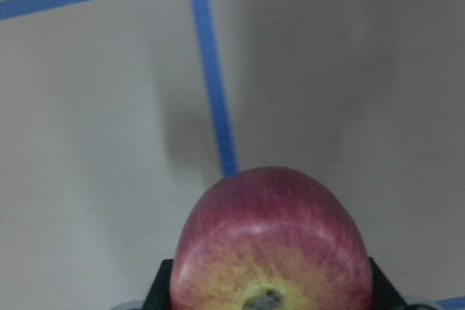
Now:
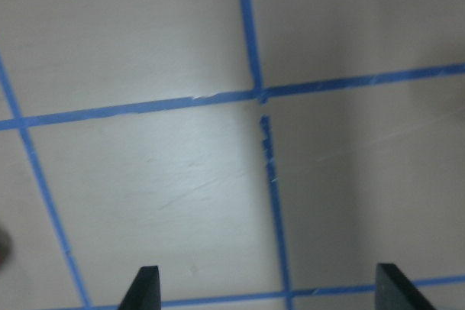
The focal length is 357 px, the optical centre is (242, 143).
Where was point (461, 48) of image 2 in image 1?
out of view
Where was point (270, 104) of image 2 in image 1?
out of view
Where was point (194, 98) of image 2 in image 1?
out of view
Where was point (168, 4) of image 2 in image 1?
out of view
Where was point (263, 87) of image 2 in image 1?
out of view
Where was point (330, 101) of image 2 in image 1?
out of view
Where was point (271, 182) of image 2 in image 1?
out of view
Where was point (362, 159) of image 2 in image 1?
out of view
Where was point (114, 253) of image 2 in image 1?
out of view
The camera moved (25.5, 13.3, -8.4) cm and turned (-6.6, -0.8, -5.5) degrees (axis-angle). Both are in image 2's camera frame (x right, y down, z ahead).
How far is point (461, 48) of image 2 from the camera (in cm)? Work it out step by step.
Same point in image 1: out of view, so can't triangulate
Depth ≈ 31.3 cm
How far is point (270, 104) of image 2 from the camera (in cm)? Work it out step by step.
Same point in image 1: out of view, so can't triangulate
Depth ≈ 34.1 cm
